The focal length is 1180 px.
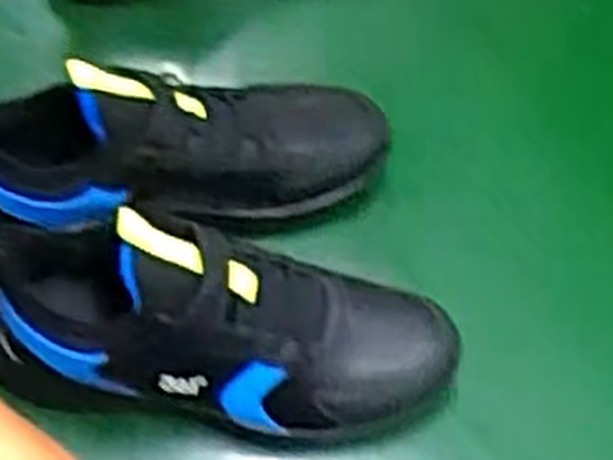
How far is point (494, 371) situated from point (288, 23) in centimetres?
31.2

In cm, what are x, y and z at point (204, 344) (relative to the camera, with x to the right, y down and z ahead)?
(-5.7, 6.4, 65.9)

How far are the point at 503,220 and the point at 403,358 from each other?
0.574 ft

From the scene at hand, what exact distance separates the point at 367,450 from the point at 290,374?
78 mm

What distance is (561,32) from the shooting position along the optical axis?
2.960 feet

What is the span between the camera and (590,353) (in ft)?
2.679

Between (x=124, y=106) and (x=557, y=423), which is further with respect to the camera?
(x=557, y=423)

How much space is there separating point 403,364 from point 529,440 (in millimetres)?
117

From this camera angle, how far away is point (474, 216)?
83.0 cm

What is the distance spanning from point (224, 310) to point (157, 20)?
333 mm

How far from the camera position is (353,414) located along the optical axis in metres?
0.713

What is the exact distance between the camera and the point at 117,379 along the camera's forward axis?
0.682 meters

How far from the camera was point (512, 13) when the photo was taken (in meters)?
0.902

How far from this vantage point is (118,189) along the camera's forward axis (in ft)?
2.325

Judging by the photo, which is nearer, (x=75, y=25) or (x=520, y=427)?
(x=520, y=427)

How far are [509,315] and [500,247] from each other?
4.8 cm

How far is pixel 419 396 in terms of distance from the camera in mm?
720

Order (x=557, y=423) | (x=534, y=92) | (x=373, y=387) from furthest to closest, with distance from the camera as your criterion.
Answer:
1. (x=534, y=92)
2. (x=557, y=423)
3. (x=373, y=387)

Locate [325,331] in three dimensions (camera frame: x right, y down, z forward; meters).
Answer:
(0.011, 0.059, 0.682)

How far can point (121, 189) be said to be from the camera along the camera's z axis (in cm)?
70.9

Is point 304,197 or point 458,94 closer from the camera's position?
point 304,197

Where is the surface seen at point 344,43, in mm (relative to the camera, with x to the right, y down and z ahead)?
(28, -142, 909)

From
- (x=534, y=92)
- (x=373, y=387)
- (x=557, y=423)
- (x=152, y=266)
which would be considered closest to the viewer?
(x=152, y=266)
